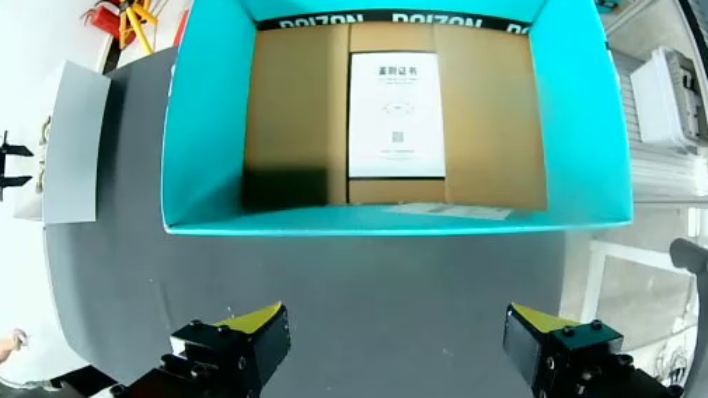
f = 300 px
### Is the white label seen at (396, 139) small enough across to fit a 5.8 cm opening? Return a boolean.
false

### How far does the white label seen at (396, 139) lie from the point of view of this shot? I need it in centimetres. Number only.
34.5

